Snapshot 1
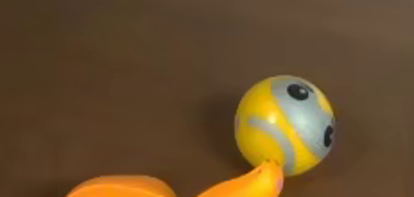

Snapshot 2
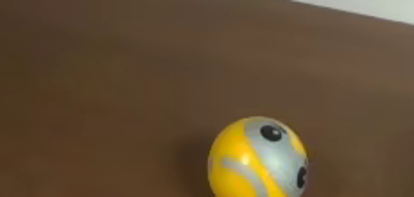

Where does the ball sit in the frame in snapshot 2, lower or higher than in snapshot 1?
lower
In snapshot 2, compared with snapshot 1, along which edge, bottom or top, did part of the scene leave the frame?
bottom
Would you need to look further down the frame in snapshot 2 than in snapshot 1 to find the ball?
yes
